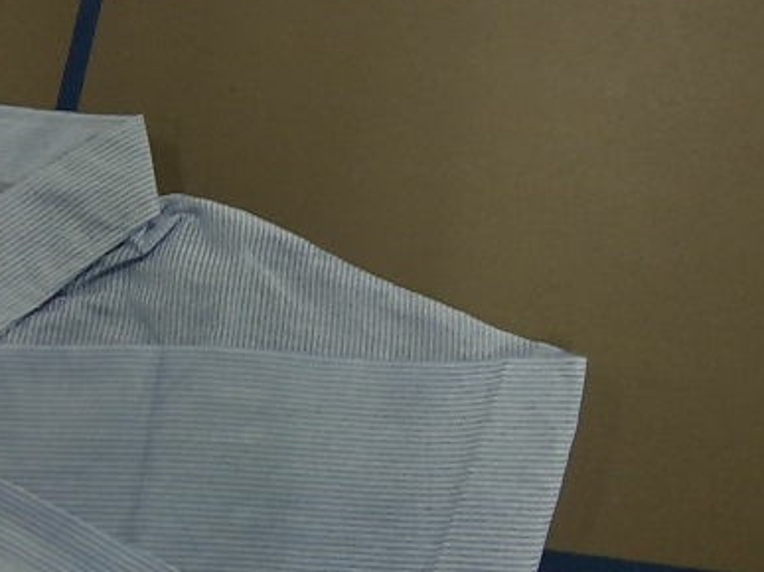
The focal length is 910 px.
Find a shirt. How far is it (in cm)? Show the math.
Position in the image: (265, 415)
Endpoints: (67, 511), (224, 205)
Span in the image = √((224 − 67)² + (511 − 205)²) = 344 px
True span ≈ 14.1 cm
Distance = focal length × true span / span in the image = 910 × 14.1 / 344 = 37.3 cm
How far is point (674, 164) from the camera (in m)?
0.407
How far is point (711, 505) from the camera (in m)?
0.368
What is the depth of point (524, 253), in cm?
39.7
